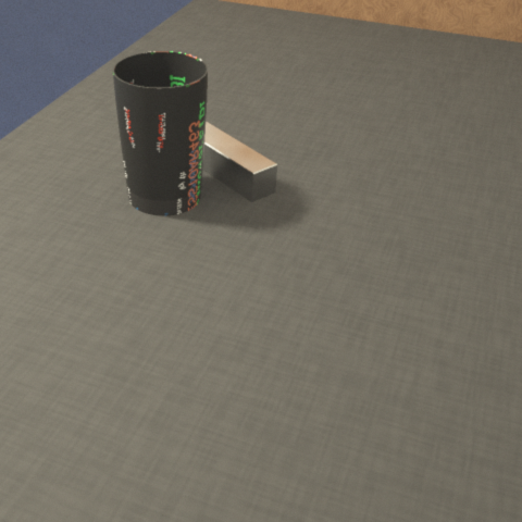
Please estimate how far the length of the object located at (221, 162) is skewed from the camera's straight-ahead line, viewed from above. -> 43 degrees
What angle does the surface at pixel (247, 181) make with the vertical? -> 0 degrees
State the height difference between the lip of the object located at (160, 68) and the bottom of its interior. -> 4.4 in
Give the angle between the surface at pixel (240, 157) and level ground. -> 1 degree
